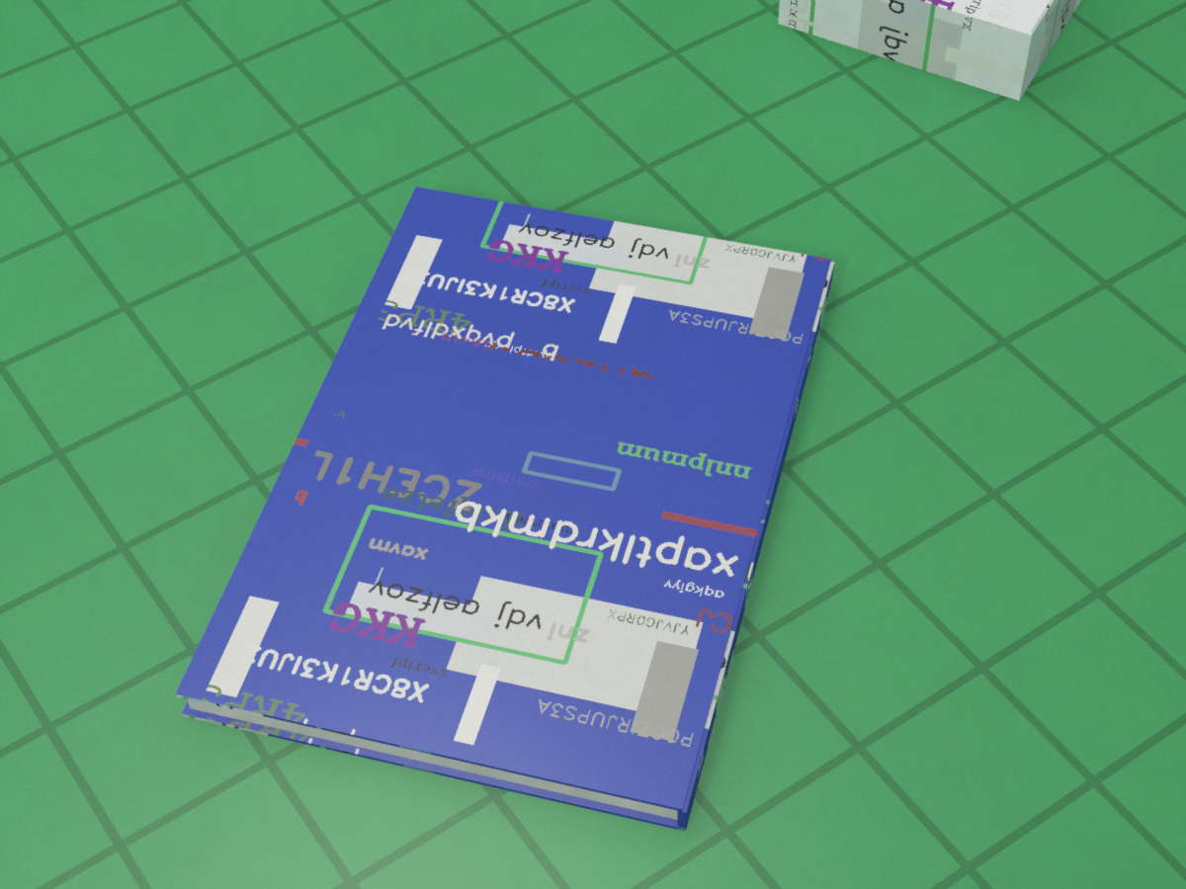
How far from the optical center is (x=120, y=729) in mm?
493

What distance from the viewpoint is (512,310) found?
1.866ft

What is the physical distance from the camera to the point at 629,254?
0.583 m

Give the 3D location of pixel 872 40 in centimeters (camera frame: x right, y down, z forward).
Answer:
(9.1, -13.2, 65.0)

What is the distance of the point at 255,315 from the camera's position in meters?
0.583

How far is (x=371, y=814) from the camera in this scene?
47.6 cm

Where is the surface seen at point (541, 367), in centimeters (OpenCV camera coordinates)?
(-1.4, -2.1, 55.4)

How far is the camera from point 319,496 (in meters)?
0.526

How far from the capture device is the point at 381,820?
1.559 ft

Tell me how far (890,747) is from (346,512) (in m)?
0.153

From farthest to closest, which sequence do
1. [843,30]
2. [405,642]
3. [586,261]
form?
[843,30] > [586,261] > [405,642]

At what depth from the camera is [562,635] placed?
0.497 meters

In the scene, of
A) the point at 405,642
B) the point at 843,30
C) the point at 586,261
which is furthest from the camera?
the point at 843,30

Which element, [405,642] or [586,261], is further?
[586,261]

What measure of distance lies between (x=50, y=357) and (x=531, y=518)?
156 mm

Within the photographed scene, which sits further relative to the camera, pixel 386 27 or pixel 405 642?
pixel 386 27

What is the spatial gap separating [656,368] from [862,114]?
0.136 meters

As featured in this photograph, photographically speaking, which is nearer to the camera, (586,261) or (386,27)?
(586,261)

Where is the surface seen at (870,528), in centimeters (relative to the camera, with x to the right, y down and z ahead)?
(7.4, 2.2, 52.9)

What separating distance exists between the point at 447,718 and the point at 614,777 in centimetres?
4.4

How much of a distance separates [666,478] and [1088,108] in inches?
8.29

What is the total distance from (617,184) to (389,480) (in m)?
0.140

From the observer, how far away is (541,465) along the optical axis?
53.2cm
